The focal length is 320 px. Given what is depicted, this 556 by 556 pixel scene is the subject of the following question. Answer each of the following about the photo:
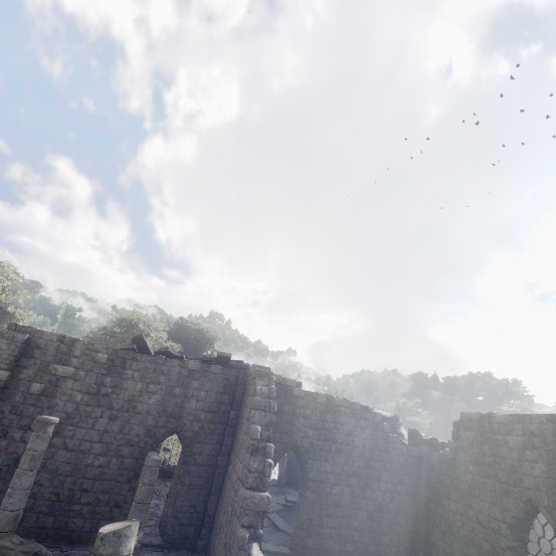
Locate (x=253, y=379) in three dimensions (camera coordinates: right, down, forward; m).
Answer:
(-0.97, 3.98, 12.08)

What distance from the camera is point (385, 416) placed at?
19279mm

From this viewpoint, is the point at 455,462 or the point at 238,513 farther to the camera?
the point at 455,462

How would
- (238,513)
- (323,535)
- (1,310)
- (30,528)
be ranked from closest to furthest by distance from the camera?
1. (238,513)
2. (30,528)
3. (323,535)
4. (1,310)

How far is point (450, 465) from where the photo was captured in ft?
45.3

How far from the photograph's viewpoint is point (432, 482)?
14454 millimetres

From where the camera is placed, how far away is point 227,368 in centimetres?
1468

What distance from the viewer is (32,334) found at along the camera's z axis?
13.0 meters

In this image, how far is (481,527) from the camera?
1162 cm

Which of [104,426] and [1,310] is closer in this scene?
[104,426]

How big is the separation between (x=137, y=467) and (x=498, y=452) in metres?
14.0

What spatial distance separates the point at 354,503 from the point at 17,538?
40.4ft

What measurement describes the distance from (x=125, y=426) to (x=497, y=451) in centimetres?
1467

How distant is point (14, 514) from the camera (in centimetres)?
873

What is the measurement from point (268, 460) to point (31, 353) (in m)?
10.6

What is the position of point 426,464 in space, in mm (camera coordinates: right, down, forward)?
(7145, 9114, 14964)

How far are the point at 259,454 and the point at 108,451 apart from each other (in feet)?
23.2

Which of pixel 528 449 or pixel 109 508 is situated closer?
pixel 528 449

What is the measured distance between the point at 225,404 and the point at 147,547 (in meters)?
5.62

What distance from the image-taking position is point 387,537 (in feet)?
45.0

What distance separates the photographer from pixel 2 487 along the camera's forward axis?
36.2ft

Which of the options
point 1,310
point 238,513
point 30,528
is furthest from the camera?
point 1,310

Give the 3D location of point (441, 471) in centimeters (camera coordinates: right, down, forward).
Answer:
(746, 896, 1418)
